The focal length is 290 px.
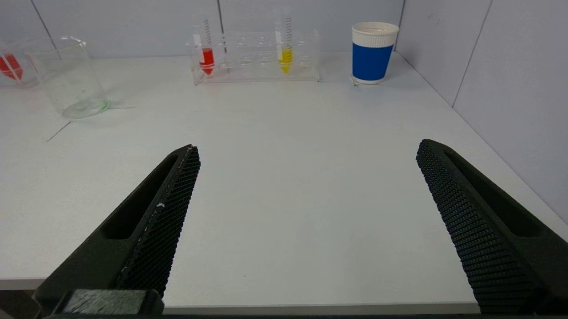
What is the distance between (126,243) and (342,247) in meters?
0.206

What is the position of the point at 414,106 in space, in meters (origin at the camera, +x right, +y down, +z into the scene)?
(0.202, -0.089, 0.453)

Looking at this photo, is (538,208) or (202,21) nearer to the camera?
(538,208)

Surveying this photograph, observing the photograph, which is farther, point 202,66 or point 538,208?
point 202,66

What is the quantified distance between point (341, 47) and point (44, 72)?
0.560 m

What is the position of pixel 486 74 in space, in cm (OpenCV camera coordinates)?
(25.9, -11.5, 37.0)

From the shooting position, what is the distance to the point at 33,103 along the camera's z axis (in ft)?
1.631

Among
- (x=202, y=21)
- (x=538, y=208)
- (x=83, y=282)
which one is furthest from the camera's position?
(x=202, y=21)

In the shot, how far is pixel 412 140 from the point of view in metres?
0.380

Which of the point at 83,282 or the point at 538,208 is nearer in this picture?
the point at 83,282

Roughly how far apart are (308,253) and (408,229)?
0.317ft

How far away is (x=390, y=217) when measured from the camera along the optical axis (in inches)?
10.95

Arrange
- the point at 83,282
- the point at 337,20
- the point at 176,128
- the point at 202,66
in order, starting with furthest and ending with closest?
the point at 337,20 > the point at 202,66 > the point at 176,128 > the point at 83,282

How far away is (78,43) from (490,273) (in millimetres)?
584

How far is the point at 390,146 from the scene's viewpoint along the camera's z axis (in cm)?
37.0

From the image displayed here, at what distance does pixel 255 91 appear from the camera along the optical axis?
50.9 centimetres

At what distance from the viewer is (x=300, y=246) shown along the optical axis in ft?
0.836

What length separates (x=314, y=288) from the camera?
0.223 m

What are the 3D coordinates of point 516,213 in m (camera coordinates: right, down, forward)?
(0.066, 0.015, 0.082)

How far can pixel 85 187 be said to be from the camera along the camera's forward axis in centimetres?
32.3

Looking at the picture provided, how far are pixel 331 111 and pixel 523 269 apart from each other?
0.394 m

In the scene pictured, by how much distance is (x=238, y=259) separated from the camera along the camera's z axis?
0.804 feet

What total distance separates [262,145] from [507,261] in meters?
0.322
